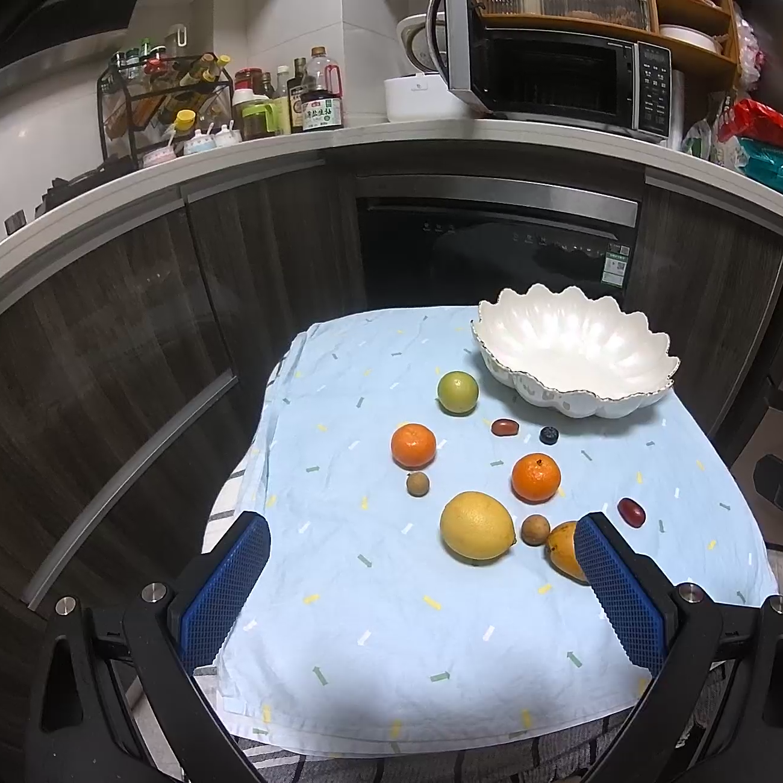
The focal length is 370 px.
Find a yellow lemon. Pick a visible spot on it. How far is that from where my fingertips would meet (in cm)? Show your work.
Where the fingertips would meet: pixel (421, 505), depth ≈ 13.1 cm
Yellow lemon: pixel (476, 526), depth ≈ 27.4 cm
Ahead = object depth - fingertip depth = 27.4 - 13.1 = 14.3 cm
Right of the fingertips ≈ 4.3 cm
Down from the fingertips ≈ 5.5 cm
Straight-line distance = √(ahead² + right² + down²) = √(14.3² + 4.3² + 5.5²) = 15.9 cm
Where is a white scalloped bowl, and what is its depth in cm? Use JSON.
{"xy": [577, 353], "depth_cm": 52.1}
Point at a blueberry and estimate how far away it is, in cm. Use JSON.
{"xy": [549, 434], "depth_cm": 39.6}
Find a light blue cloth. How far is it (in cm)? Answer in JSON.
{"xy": [397, 632], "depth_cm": 24.9}
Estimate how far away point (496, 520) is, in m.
0.28
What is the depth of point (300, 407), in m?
0.45
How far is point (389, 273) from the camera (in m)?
0.83
